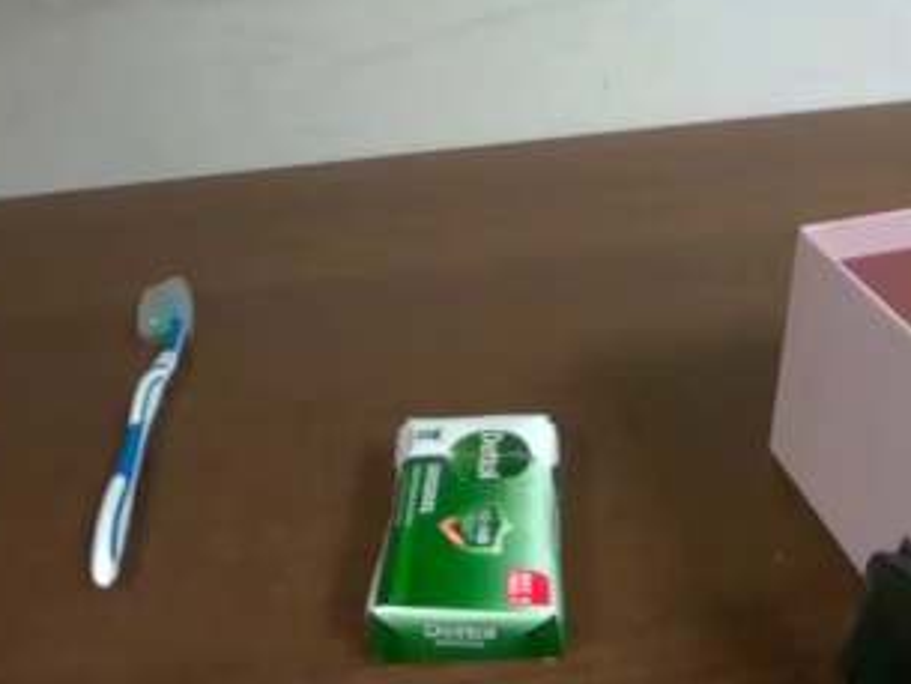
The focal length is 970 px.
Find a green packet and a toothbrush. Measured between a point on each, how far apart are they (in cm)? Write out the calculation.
Green packet: pixel (464, 595), depth ≈ 27.8 cm
Toothbrush: pixel (165, 312), depth ≈ 46.4 cm
Offset across the image ≈ 14.8 cm
Depth offset = 46.4 − 27.8 = 18.6 cm
Distance = √(offset across the image² + depth offset²) = √(14.8² + 18.6²) = 23.8 cm
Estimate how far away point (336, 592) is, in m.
0.317
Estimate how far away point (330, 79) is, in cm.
60.1
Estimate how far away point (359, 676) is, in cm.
28.8
